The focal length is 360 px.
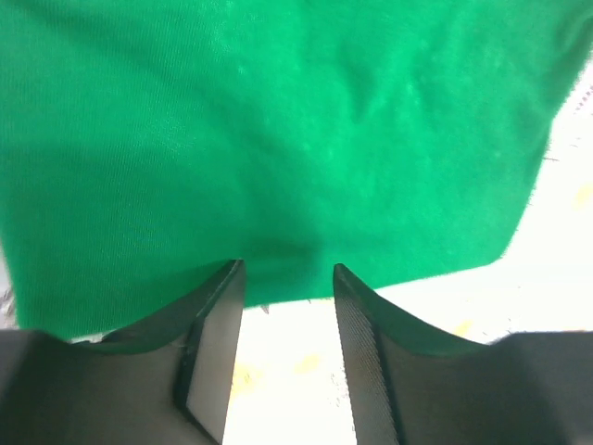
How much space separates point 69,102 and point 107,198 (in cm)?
3.2

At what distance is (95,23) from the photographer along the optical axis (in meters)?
0.102

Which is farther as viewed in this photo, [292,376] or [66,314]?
[292,376]

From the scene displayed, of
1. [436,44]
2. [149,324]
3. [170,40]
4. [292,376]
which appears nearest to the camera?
[149,324]

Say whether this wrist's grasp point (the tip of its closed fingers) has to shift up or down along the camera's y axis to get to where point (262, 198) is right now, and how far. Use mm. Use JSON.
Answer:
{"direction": "up", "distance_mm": 29}

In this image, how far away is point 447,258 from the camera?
0.229 meters

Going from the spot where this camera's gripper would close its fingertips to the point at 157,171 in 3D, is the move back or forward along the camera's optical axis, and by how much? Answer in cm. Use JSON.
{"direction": "back", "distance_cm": 2.1}

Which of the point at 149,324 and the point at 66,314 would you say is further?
the point at 66,314

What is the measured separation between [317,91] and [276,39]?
0.084 ft

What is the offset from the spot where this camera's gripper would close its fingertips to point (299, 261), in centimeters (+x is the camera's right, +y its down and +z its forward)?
(0.6, -0.1, 2.7)

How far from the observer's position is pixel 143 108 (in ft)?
0.387

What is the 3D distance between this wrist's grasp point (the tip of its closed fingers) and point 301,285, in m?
0.037

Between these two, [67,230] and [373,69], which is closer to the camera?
[67,230]

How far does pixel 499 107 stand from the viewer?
18.8 cm

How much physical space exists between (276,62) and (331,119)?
33 mm

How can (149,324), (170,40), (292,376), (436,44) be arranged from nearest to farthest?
1. (149,324)
2. (170,40)
3. (436,44)
4. (292,376)

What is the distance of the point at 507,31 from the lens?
17.0 centimetres

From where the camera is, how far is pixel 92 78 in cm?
10.8

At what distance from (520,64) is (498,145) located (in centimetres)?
4.1

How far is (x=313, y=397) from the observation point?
241 millimetres

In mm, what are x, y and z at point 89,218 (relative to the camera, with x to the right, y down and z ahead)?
(-69, -3, 124)

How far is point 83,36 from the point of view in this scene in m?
0.103

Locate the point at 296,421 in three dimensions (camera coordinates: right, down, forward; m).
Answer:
(0.005, 0.133, 0.246)

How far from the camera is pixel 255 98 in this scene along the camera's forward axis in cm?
13.2

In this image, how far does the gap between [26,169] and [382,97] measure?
0.135m

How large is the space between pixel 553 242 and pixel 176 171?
0.312 meters

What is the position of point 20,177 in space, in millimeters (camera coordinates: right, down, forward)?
(-82, -15, 110)
